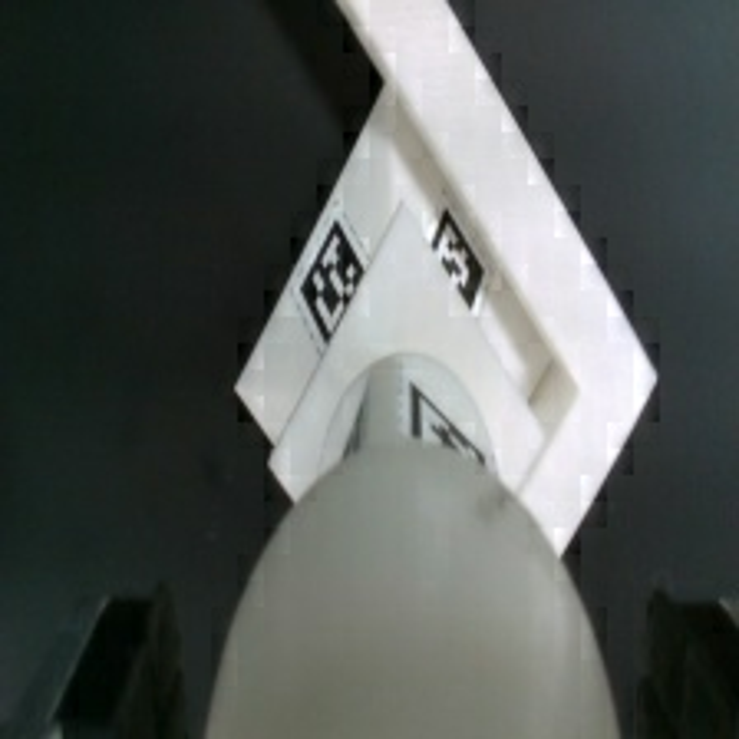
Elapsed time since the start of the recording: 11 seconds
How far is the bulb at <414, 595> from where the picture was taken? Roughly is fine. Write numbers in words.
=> seventy-two millimetres
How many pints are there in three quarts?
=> There are six pints in three quarts.
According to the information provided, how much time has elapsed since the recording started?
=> 11 seconds
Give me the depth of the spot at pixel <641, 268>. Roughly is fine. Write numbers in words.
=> two hundred five millimetres
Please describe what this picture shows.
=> A large, rounded, pale object is seen close up in front of a white angular structure bearing black-and-white markers, against a dark background.
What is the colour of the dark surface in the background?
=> Dark grey, nearly black
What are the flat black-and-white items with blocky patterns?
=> Fiducial marker tags
